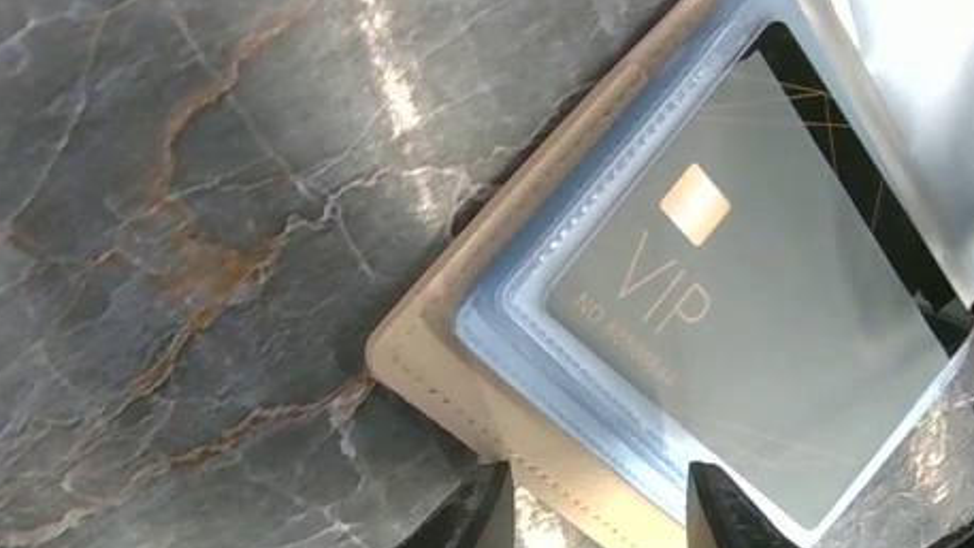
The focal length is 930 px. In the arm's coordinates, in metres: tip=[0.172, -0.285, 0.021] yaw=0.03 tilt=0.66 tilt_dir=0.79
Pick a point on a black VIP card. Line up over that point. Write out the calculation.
Black VIP card: pixel (732, 293)
Where the gripper would land: (581, 469)
Error right in the image ≈ 0.024 m
Error up in the image ≈ 0.028 m
Image right, in the arm's axes = (cos(yaw), sin(yaw)) = (cos(0.03), sin(0.03)) = (1.000, 0.030)
Image up, in the arm's axes = (-sin(yaw), cos(yaw)) = (-0.030, 1.000)
Move = error right × image right + error up × image up = 0.024 × (1.000, 0.030) + 0.028 × (-0.030, 1.000) = (0.023, 0.029) m
Goal = tip + move = (0.172, -0.285) + (0.023, 0.029) = (0.195, -0.256) m
Distance to move = √(0.023² + 0.029²) = 0.037 m
Lined up to begin with (within 0.02 m)? 0.037 ≥ 0.02, so no
